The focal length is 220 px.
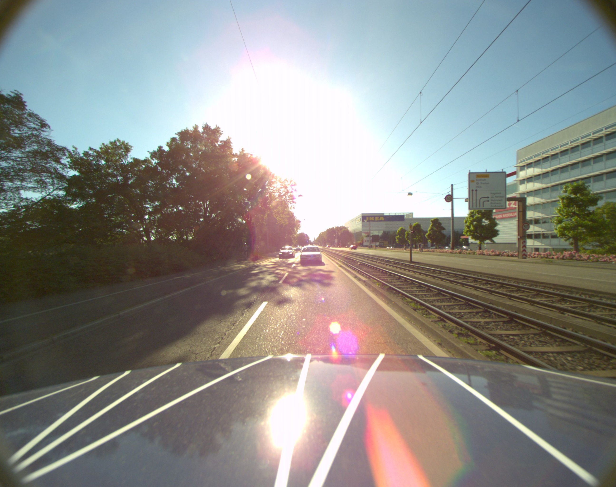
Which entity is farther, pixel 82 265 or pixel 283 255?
pixel 283 255

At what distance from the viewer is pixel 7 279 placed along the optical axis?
5.88 metres

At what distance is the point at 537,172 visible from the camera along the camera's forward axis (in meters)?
49.0

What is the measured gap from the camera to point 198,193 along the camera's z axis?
51.4 feet

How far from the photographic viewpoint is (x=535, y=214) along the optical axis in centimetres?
5105

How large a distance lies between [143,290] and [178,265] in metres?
5.64

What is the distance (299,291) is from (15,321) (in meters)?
6.94

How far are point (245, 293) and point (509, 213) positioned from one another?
101079 mm

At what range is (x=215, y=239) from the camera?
64.8 feet

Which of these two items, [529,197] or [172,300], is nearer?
[172,300]

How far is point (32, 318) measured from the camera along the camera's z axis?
5146 millimetres

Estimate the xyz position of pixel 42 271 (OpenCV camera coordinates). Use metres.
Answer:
(-8.33, 0.79, 6.76)

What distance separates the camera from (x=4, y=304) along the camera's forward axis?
5827 millimetres

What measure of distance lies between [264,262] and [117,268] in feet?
40.7

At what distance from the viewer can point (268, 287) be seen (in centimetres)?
869

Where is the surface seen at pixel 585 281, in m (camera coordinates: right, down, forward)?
(11.78, 1.53, 9.21)

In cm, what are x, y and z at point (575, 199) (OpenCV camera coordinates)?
(2271, -397, 1843)

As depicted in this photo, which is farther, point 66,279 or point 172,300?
point 66,279

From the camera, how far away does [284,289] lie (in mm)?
8079

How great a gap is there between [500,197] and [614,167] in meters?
38.2

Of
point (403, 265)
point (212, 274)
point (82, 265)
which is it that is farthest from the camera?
point (403, 265)

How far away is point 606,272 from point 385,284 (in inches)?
533

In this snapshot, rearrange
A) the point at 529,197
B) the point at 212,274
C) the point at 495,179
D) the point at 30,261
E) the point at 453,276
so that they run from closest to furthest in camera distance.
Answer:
1. the point at 30,261
2. the point at 453,276
3. the point at 212,274
4. the point at 495,179
5. the point at 529,197
